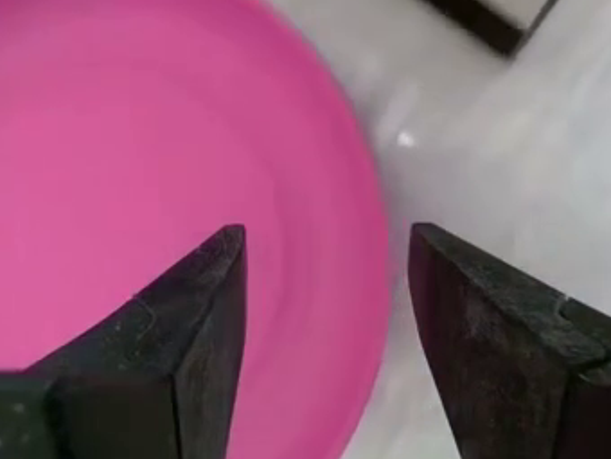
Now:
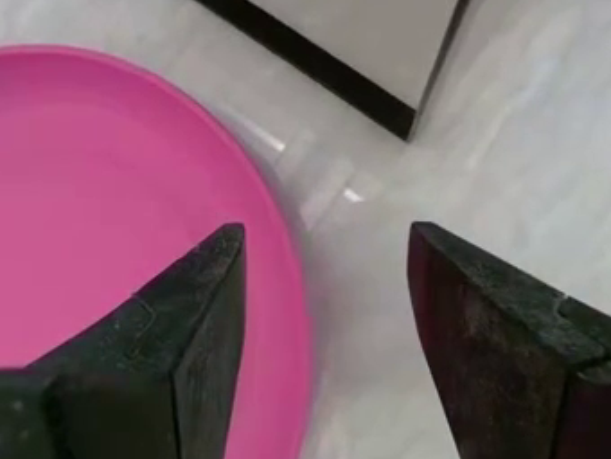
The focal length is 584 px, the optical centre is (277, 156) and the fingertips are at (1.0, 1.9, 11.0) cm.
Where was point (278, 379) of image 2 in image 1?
[351, 317]
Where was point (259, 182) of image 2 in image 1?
[342, 107]
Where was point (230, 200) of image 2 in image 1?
[308, 122]
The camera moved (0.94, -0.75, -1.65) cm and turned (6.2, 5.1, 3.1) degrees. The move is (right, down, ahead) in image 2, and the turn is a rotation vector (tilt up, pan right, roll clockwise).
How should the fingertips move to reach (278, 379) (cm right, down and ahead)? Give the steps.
Match in image 1: (351, 317)
Lens distortion: small
Without the rotation = (351, 317) rotated by (-6.2, -5.1, -3.1) degrees = (311, 383)
Parallax in x = 311 − 278 = 33 px
Pixels from centre = 311 − 277 = 34 px
Depth = (focal length × move right − pixels from centre × move ahead) / parallax = (584 × 0.94 − 34 × (-1.65)) / 33 = (548.96 − (-56.1)) / 33 = 605.06 / 33 = 18.3 cm
Right of the camera = (x − centre x) × depth / focal length = (278 − 277) × 18.3 / 584 = 0.0 cm
Down from the camera = (y − centre y) × depth / focal length = (379 − 156) × 18.3 / 584 = 7.0 cm
Offset = (right, down, depth) − fingertips = (0.0, 7.0, 18.3) − (1.0, 1.9, 11.0) = (-1.0, 5.1, 7.3) cm
Between the fingers? no
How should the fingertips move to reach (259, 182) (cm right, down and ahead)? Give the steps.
Match in image 1: (342, 107)
Lens distortion: small
Without the rotation = (342, 107) rotated by (-6.2, -5.1, -3.1) degrees = (289, 168)
Parallax in x = 289 − 259 = 30 px
Pixels from centre = 289 − 277 = 12 px
Depth = (focal length × move right − pixels from centre × move ahead) / parallax = (584 × 0.94 − 12 × (-1.65)) / 30 = (548.96 − (-19.8)) / 30 = 568.76 / 30 = 19.0 cm
Right of the camera = (x − centre x) × depth / focal length = (259 − 277) × 19.0 / 584 = -0.6 cm
Down from the camera = (y − centre y) × depth / focal length = (182 − 156) × 19.0 / 584 = 0.8 cm
Offset = (right, down, depth) − fingertips = (-0.6, 0.8, 19.0) − (1.0, 1.9, 11.0) = (-1.6, -1.1, 8.0) cm
Between the fingers? no
